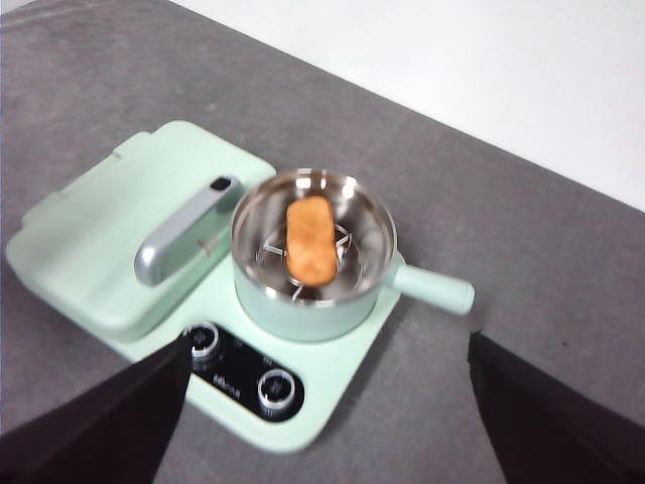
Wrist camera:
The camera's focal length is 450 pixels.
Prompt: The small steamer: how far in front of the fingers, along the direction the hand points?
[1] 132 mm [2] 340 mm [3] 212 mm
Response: [2] 340 mm

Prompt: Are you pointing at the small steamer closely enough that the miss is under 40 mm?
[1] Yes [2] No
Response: [2] No

